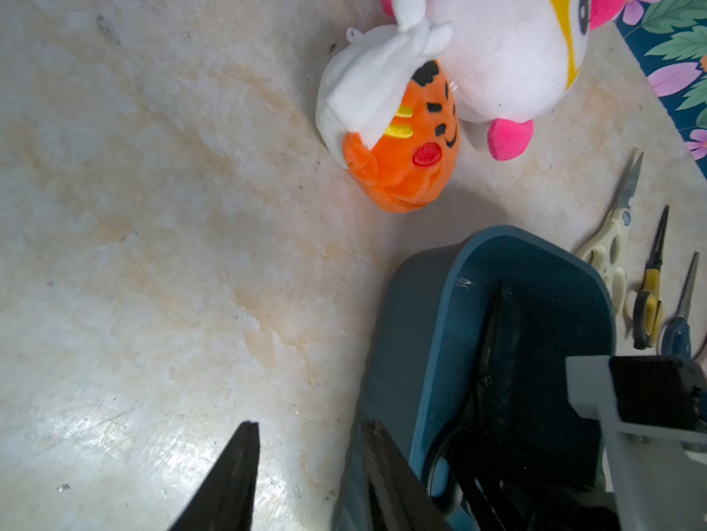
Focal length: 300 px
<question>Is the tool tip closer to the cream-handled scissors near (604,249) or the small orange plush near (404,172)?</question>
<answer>small orange plush</answer>
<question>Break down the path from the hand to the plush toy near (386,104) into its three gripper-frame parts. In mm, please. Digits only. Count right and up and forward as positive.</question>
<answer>[+34, +89, +95]</answer>
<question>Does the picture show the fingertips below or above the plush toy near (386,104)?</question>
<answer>below</answer>
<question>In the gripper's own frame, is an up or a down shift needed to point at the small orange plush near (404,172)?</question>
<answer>up</answer>
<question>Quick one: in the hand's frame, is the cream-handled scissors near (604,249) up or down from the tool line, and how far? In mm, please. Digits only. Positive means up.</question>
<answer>-32</answer>
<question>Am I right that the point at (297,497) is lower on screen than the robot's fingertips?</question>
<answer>yes</answer>
